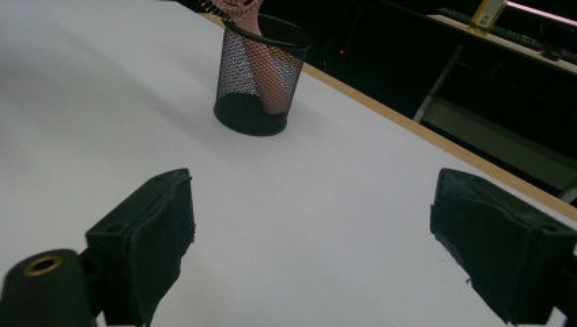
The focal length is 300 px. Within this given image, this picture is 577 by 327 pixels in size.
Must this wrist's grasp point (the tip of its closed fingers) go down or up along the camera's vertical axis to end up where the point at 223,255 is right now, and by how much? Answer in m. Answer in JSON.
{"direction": "down", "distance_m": 0.054}

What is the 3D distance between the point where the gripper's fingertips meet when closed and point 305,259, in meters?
0.113

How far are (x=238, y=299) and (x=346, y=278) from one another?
75mm

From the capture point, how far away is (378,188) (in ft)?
0.966

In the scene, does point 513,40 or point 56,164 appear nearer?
point 56,164

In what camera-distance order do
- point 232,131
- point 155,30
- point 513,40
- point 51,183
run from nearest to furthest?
1. point 51,183
2. point 232,131
3. point 155,30
4. point 513,40

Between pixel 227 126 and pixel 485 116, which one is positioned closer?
pixel 227 126

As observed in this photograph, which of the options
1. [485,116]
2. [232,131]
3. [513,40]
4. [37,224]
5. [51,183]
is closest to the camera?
[37,224]

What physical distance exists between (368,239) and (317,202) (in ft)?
0.167

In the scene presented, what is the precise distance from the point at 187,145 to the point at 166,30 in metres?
0.305

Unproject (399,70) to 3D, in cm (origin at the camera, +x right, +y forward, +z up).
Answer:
(61.2, 161.8, 51.0)

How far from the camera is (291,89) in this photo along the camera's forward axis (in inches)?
11.67

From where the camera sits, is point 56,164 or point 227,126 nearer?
point 56,164

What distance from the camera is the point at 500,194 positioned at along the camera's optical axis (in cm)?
7.6

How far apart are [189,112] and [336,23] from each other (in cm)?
159.8

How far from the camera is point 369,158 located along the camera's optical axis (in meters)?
0.335

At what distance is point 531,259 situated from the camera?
62 millimetres

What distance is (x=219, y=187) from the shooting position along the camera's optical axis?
0.786 ft

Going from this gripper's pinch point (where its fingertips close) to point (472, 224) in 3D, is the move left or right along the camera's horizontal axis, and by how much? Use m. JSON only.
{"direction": "right", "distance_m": 0.040}

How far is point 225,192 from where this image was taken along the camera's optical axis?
0.237 meters

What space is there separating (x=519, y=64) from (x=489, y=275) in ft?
3.569

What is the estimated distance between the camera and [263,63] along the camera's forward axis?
26.4cm

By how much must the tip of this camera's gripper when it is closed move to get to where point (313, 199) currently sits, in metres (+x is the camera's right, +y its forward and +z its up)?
(0.014, 0.145, -0.025)

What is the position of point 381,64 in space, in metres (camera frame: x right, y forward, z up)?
(0.530, 1.668, 0.557)

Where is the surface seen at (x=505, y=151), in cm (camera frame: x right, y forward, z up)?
(111.2, 149.9, 5.8)

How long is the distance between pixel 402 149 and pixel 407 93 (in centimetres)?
142.3

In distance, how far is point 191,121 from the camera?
299mm
